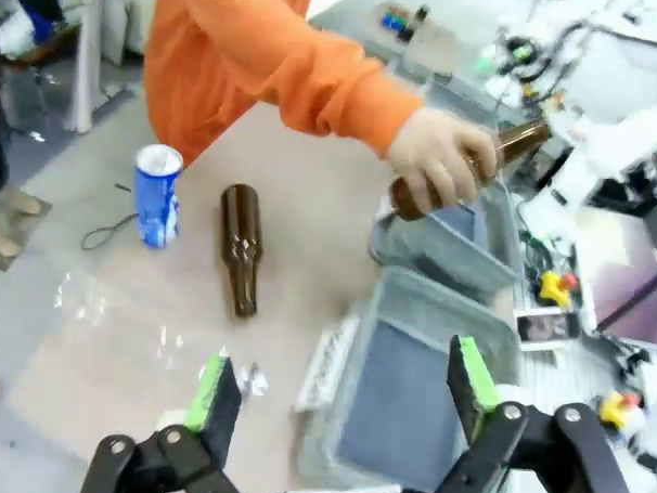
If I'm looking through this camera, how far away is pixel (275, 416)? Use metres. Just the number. 0.397
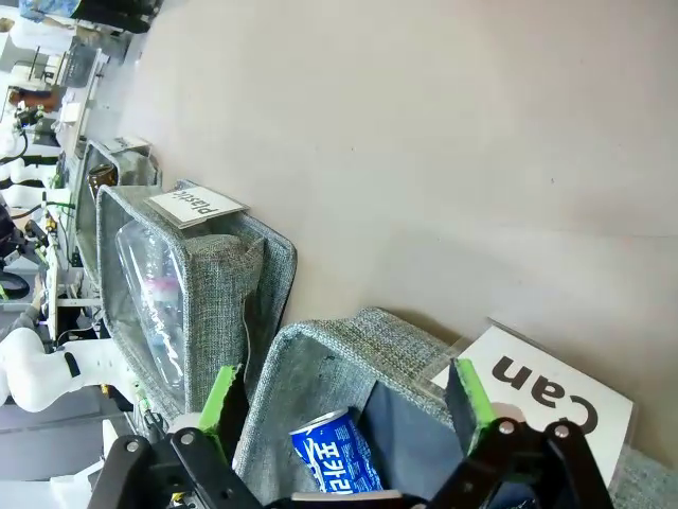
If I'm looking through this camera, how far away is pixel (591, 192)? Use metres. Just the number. 0.194
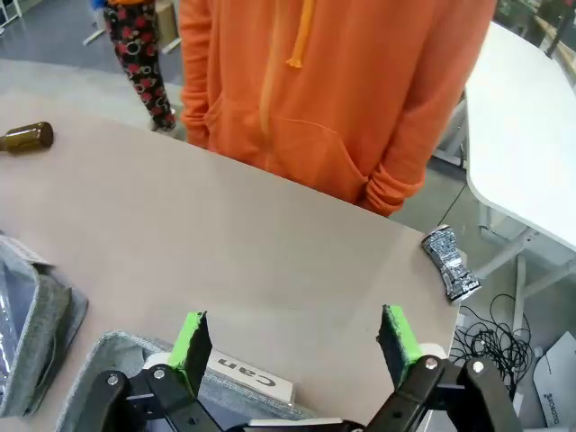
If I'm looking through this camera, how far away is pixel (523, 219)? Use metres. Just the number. 0.527
